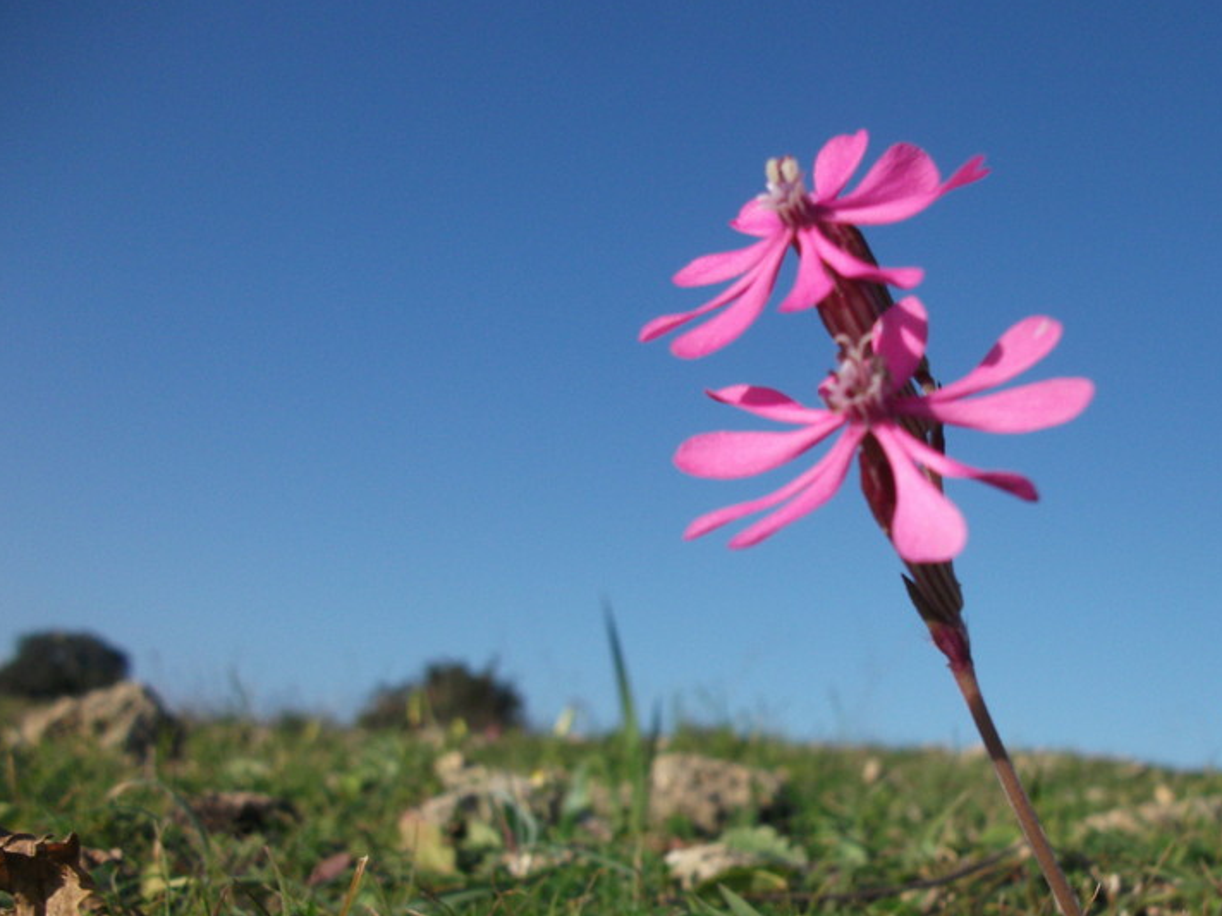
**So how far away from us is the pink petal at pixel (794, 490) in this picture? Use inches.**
3.6in

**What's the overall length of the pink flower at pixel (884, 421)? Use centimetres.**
2.7cm

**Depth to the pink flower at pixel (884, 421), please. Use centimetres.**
9.0cm

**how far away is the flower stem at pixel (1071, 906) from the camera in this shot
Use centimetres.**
9.4cm

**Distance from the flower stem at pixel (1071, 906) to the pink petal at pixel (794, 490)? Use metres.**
0.033m

